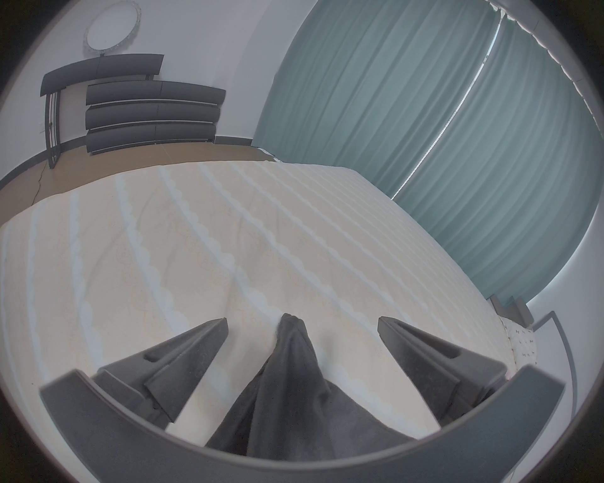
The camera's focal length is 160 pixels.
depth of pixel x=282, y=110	141 cm.
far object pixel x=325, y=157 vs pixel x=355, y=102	Pixel x=325, y=157.
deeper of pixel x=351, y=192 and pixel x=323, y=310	Pixel x=351, y=192.
